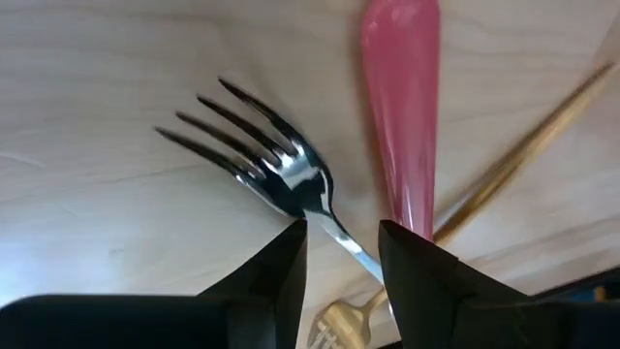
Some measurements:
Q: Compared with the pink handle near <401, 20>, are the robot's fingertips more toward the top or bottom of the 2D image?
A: Bottom.
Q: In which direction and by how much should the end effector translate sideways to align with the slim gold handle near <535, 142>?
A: Right: 7.5 cm.
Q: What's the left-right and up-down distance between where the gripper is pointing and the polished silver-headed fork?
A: Left: 1.8 cm; up: 2.3 cm.
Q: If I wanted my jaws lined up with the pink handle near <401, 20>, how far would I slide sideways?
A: Right: 1.1 cm.
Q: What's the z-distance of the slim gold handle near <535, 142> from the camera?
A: 11.9 cm.
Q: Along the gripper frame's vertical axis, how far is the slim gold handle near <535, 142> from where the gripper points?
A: Up: 2.7 cm.
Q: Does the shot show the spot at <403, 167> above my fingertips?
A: Yes.
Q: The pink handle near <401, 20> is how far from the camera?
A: 7.3 cm.
